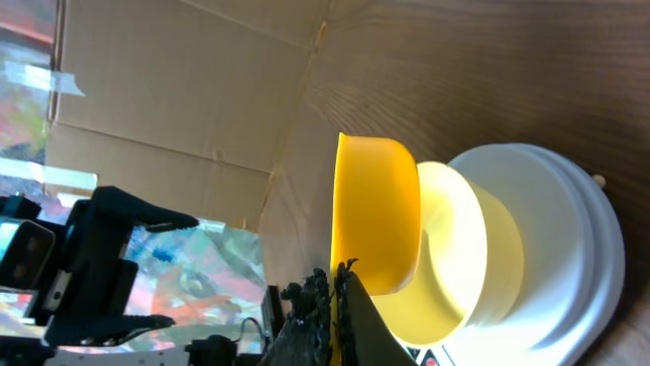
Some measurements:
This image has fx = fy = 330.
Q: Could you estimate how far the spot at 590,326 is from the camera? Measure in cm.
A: 17.2 centimetres
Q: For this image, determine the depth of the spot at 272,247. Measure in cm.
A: 85.9 centimetres
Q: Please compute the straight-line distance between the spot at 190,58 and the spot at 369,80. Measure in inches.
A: 21.3 inches
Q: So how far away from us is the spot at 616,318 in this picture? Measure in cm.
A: 17.9 centimetres
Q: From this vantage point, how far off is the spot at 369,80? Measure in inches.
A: 21.6 inches
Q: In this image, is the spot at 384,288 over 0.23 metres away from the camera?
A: no
